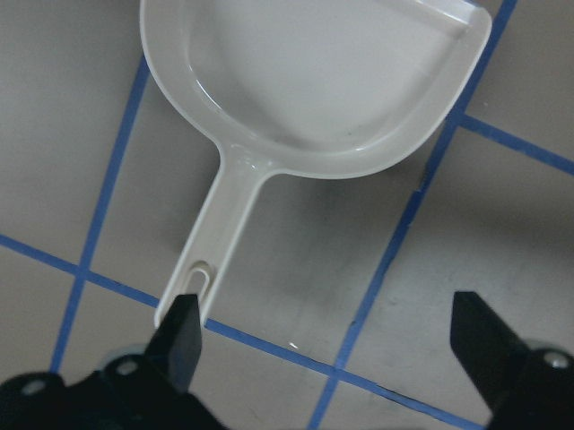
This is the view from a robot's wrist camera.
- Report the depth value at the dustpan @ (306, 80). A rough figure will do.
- ~32 centimeters
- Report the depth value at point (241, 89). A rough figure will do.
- ~32 centimeters
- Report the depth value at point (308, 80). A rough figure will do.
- ~32 centimeters
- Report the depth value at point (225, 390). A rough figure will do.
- ~36 centimeters
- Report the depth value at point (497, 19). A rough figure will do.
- ~32 centimeters
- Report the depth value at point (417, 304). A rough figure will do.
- ~35 centimeters
